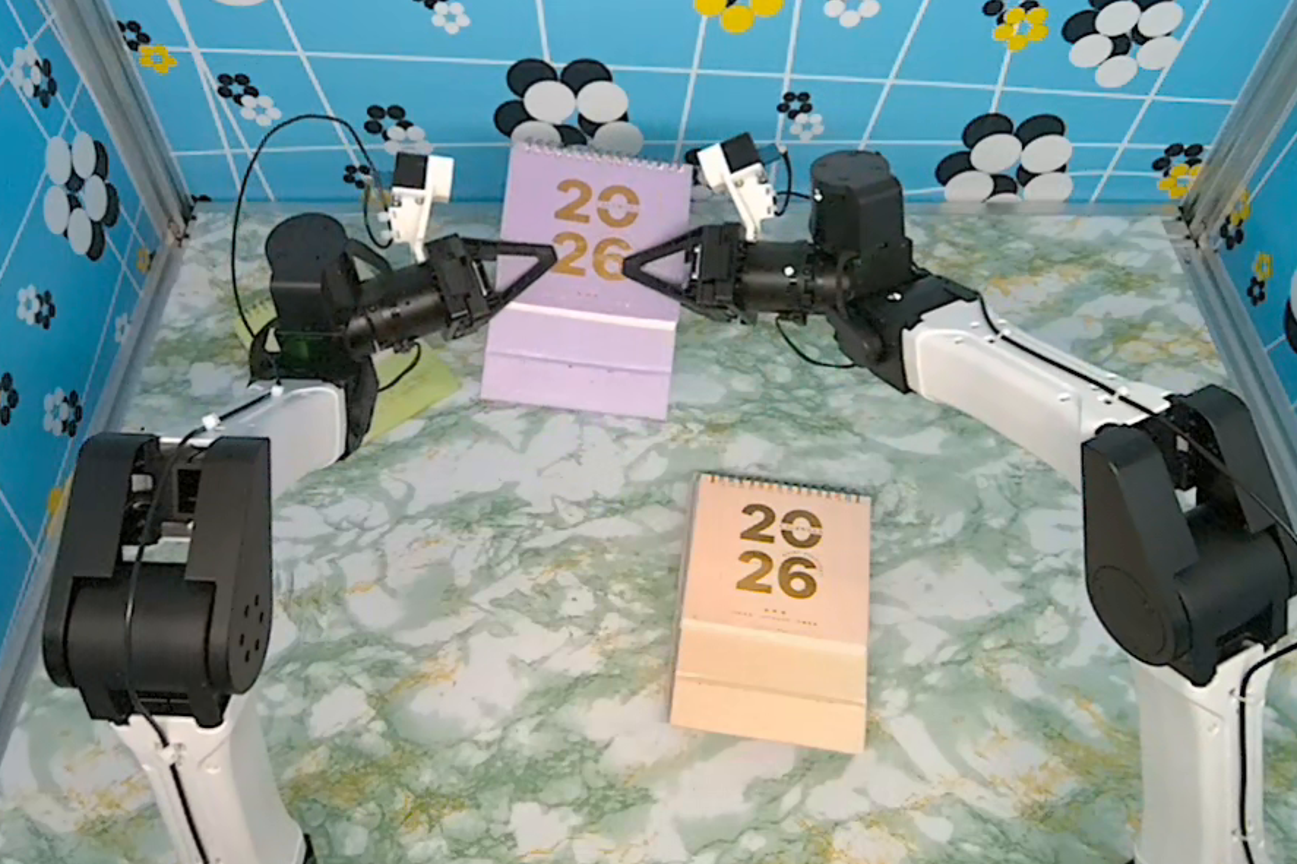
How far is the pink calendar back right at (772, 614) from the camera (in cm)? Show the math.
Real size ≈ 15.6 cm
Edge pixels: (677, 612), (868, 617)
Apparent size = √((868 - 677)² + (617 - 612)²) = 191 px
Focal length ≈ 1080 px
Depth = focal length · real size / apparent size = 1080 · 15.6 / 191 = 88.2 cm
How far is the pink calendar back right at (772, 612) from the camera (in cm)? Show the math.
Real size ≈ 21.3 cm
Edge pixels: (768, 743), (775, 480)
Apparent size = √((775 - 768)² + (743 - 480)²) = 263 px
Depth = focal length · real size / apparent size = 1080 · 21.3 / 263 = 87.5 cm
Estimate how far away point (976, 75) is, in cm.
113.6
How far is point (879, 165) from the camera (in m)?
0.774
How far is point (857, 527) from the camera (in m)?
0.919
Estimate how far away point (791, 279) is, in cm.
81.6
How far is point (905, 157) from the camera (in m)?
1.218
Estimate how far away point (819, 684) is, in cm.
85.0
